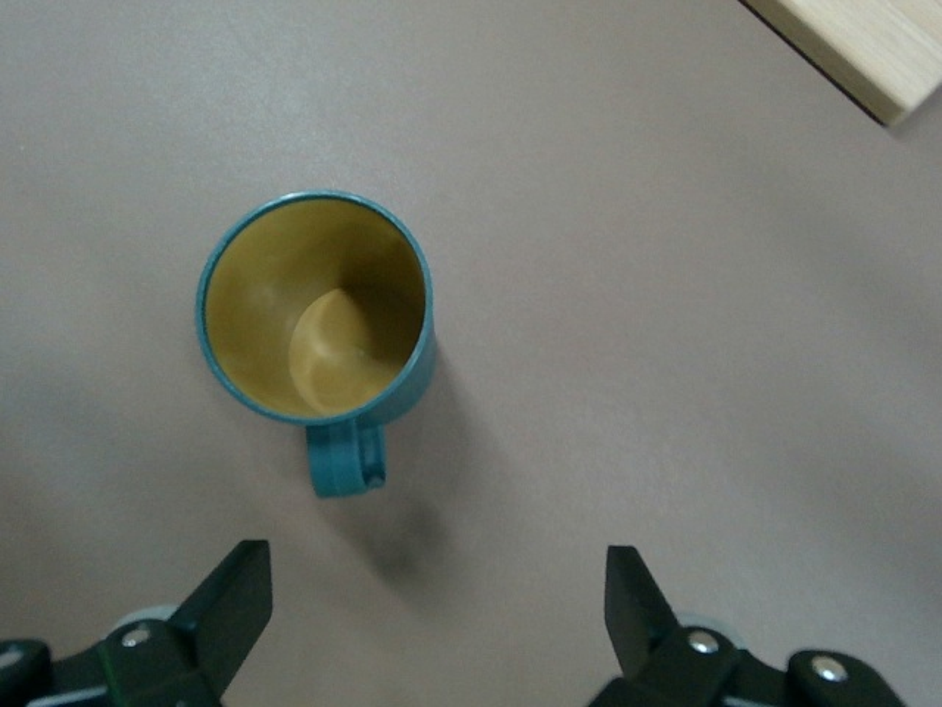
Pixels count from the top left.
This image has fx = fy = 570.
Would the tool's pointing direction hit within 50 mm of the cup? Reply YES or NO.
NO
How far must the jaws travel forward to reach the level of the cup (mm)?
129 mm
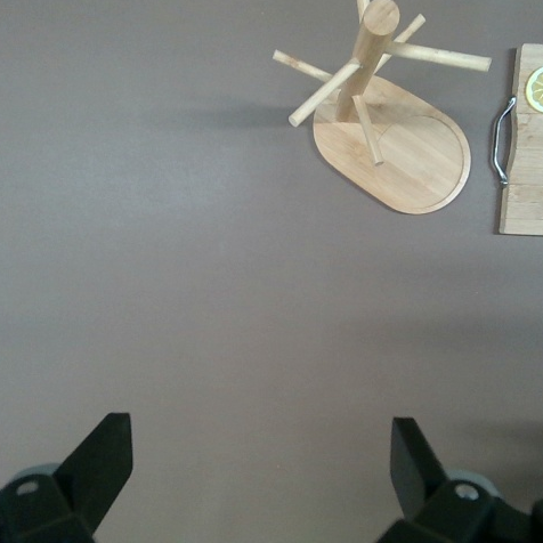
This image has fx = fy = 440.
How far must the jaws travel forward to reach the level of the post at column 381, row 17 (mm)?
151 mm
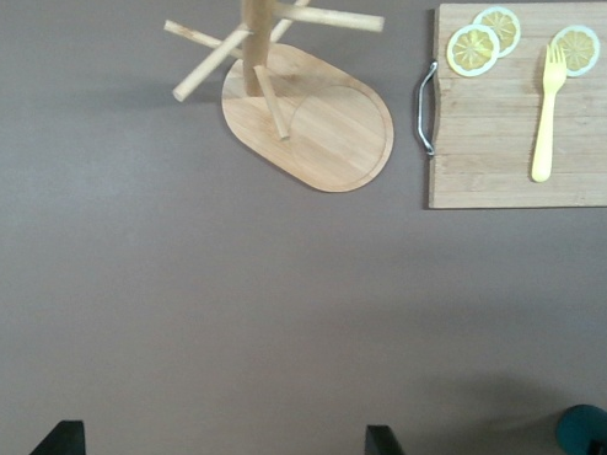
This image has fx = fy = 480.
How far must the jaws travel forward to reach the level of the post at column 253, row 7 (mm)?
173 mm
